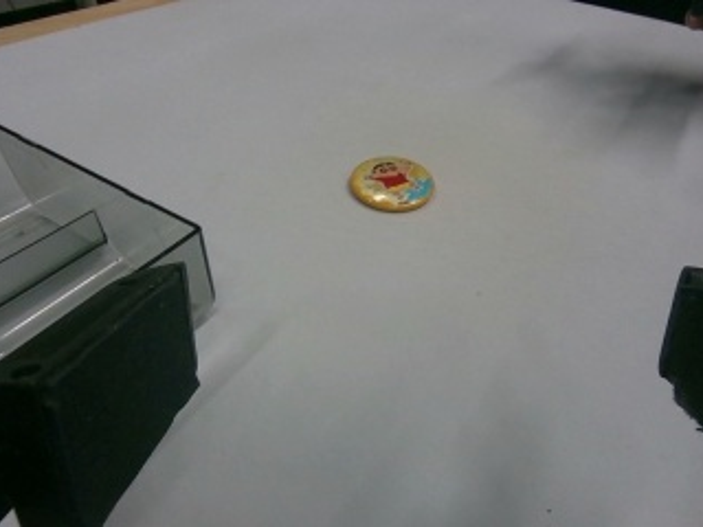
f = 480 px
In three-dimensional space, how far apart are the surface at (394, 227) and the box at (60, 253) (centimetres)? Around 14.1 centimetres.
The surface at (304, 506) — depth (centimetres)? Around 14.1 centimetres.
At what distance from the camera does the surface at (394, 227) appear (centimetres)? Around 23.2 centimetres.
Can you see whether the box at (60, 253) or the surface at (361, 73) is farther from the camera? The surface at (361, 73).
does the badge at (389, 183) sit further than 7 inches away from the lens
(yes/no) Yes.
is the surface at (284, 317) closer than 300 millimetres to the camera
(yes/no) Yes.
